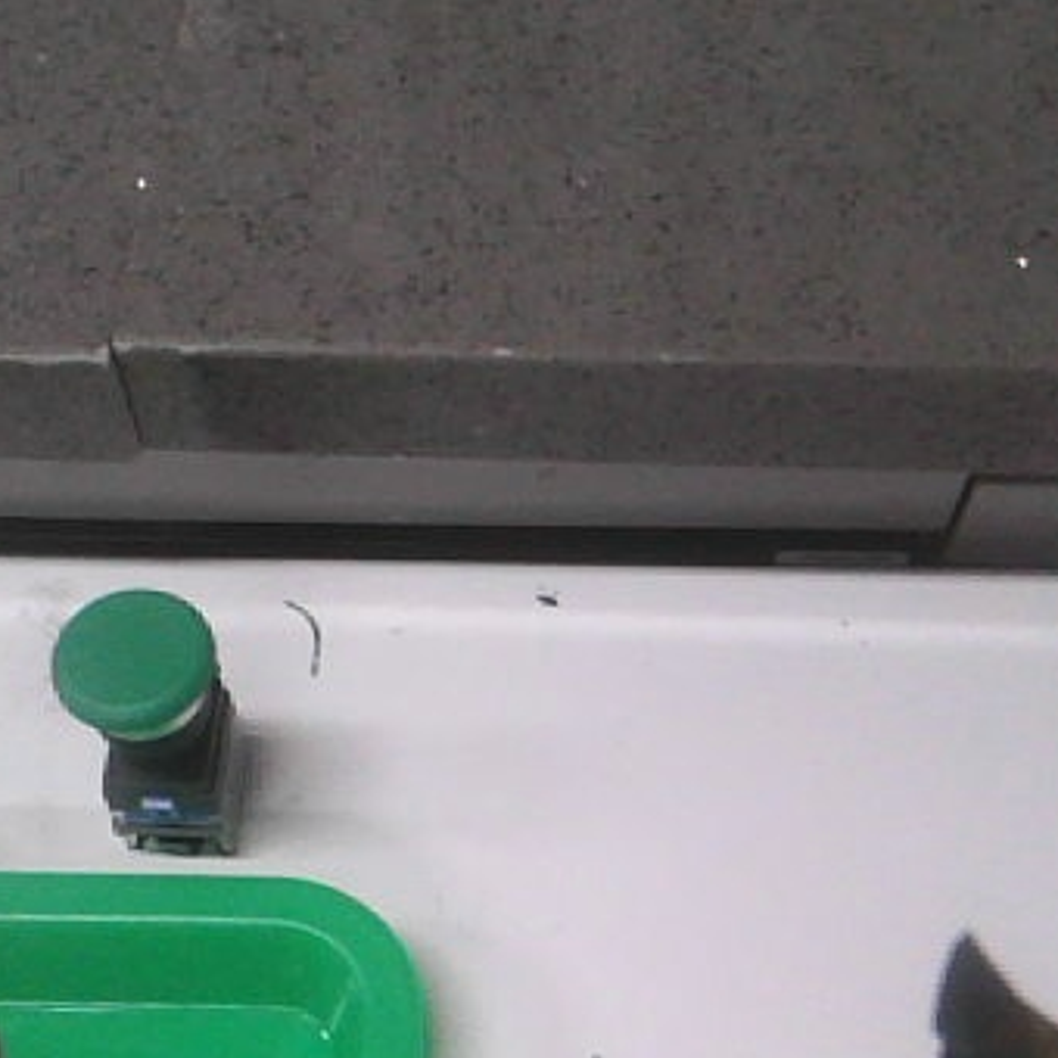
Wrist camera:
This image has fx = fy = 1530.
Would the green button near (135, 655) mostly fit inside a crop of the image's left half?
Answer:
yes
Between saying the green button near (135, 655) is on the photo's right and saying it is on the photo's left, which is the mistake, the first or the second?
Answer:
the first
